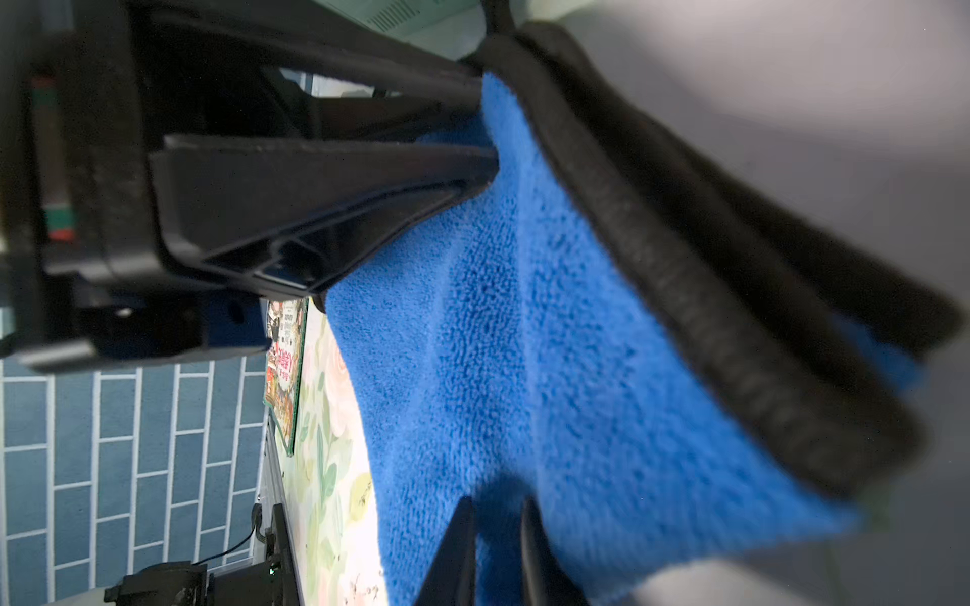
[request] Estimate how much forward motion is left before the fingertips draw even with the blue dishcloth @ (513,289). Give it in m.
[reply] 0.026 metres
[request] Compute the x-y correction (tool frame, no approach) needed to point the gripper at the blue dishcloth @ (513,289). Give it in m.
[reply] 0.006 metres to the right / 0.051 metres up
